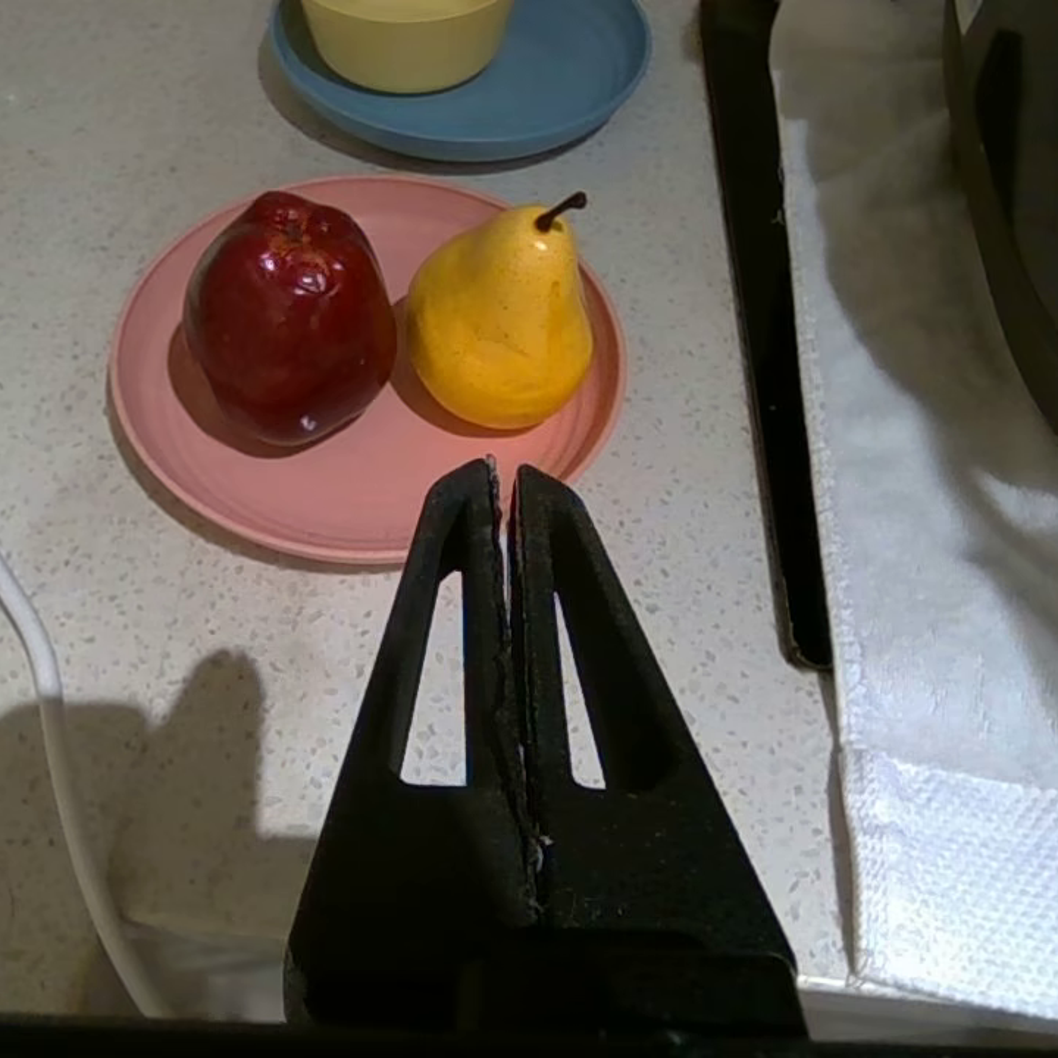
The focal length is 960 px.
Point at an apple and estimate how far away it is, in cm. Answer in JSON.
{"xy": [288, 321], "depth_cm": 30.8}
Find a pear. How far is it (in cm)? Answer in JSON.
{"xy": [497, 325], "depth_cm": 32.4}
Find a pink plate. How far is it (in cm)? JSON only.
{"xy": [321, 501], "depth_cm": 33.9}
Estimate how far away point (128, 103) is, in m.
0.456
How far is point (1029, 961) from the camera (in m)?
0.267
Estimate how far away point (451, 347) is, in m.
0.334
